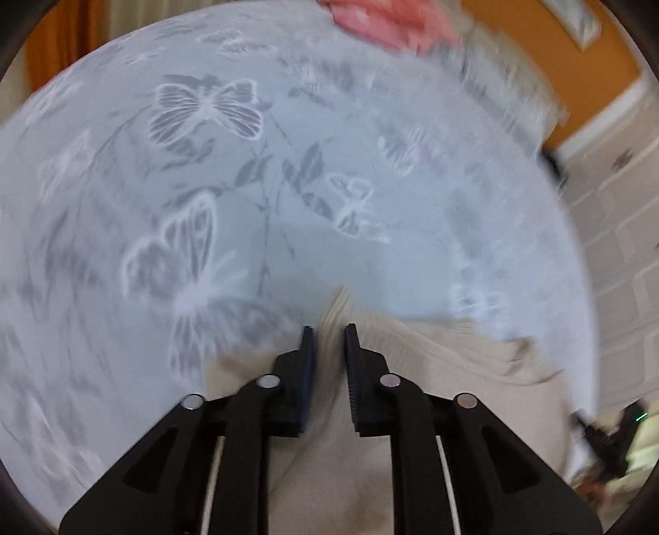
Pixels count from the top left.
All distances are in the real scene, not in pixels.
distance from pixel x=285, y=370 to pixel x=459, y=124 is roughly 61.4 cm
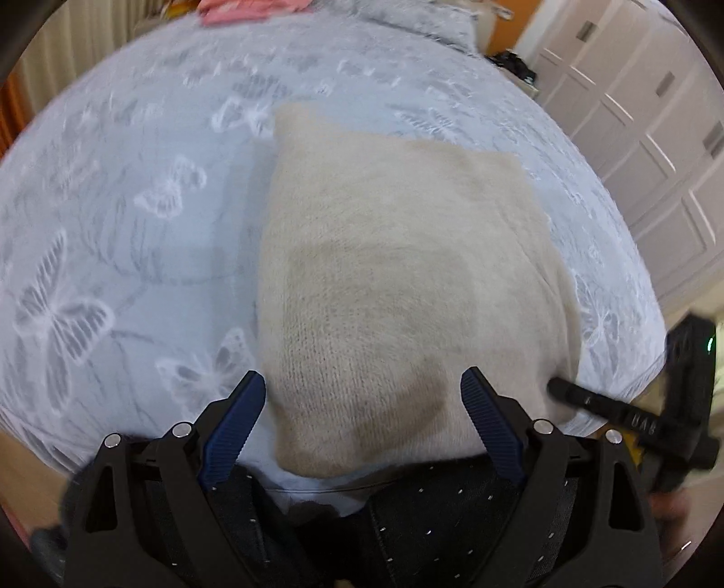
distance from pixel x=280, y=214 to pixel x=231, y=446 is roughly 12.5 cm
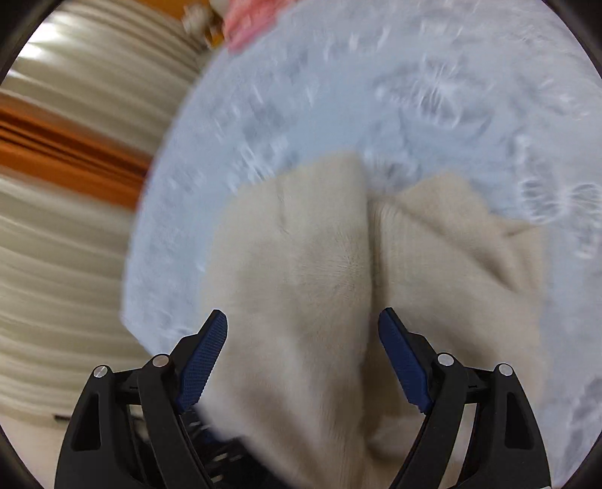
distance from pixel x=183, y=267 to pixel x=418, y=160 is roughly 38.0 cm
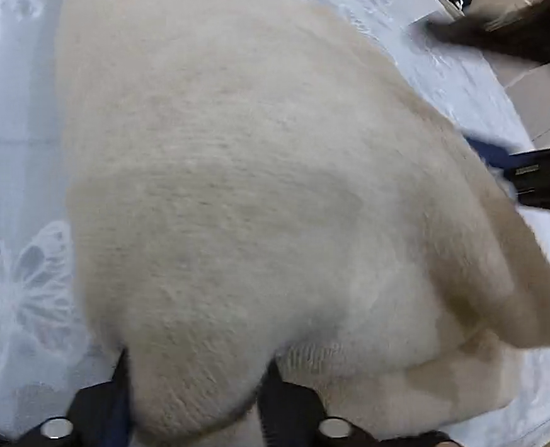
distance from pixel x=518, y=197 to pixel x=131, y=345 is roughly 24.7 cm
